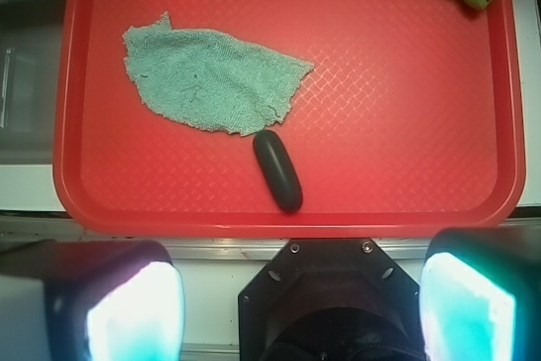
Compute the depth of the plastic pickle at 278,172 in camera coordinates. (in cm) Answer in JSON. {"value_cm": 26.8}
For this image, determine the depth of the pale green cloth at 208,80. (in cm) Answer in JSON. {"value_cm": 29.1}
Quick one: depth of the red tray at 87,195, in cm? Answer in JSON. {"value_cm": 28.5}
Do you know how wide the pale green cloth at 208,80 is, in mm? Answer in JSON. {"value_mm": 87}
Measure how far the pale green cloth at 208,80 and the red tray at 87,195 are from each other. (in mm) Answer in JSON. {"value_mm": 150}
